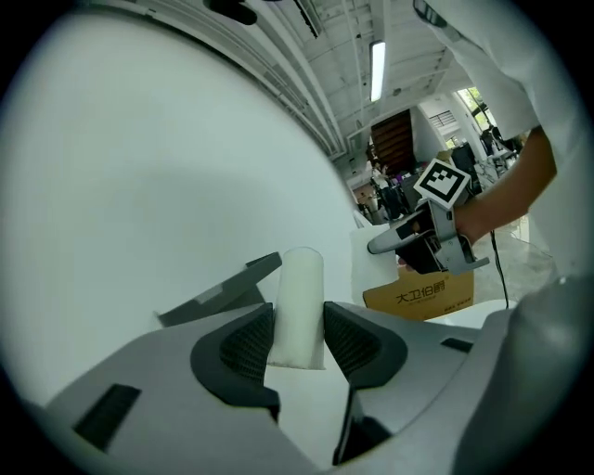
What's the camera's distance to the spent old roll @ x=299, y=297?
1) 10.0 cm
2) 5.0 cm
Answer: 1) 10.0 cm
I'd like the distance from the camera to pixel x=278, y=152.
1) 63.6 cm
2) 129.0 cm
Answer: 1) 63.6 cm
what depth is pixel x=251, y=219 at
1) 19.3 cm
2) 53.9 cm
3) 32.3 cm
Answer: 3) 32.3 cm
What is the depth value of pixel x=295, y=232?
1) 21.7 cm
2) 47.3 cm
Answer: 2) 47.3 cm
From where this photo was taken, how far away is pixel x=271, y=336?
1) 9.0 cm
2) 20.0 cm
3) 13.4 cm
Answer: 1) 9.0 cm
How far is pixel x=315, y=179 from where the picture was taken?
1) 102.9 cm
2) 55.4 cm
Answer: 1) 102.9 cm
